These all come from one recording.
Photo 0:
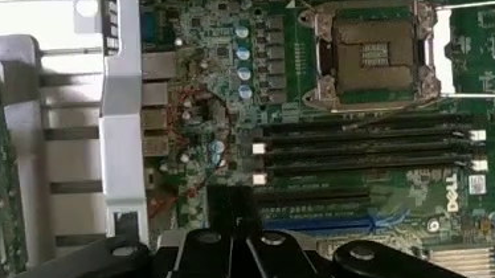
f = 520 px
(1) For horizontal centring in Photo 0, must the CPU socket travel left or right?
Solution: Left
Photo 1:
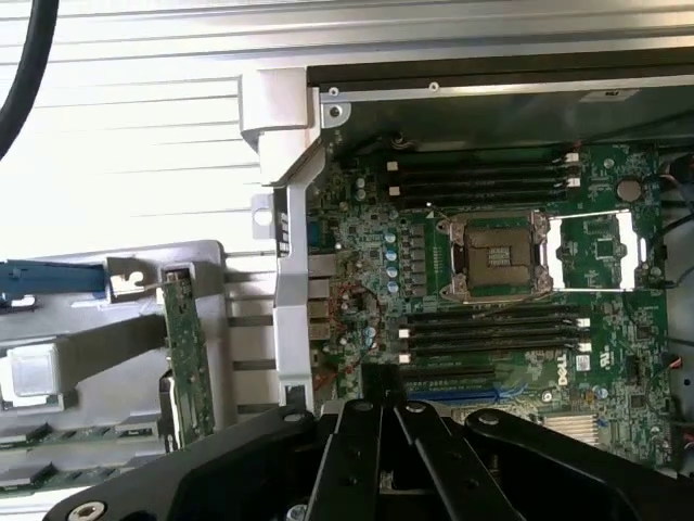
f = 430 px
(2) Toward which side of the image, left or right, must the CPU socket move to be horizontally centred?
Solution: Left
